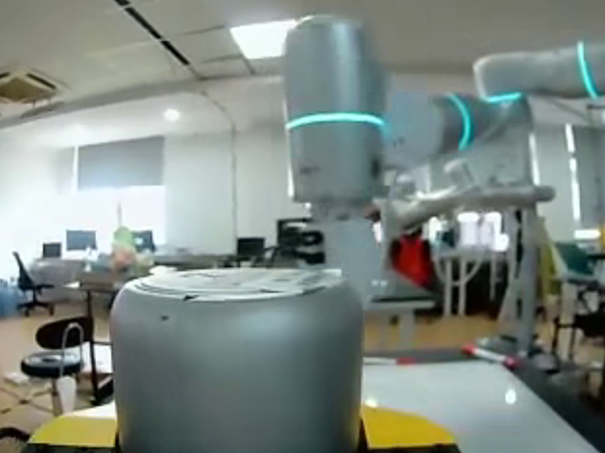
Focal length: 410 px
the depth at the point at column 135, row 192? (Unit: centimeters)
~495.3 cm
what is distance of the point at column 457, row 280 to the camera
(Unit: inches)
~179.7 in
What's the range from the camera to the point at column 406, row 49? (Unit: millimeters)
~3495 mm
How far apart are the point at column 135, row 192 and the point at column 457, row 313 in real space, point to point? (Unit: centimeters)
~419.8 cm
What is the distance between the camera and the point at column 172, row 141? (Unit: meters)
~4.976 m
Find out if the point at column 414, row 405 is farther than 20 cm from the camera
yes
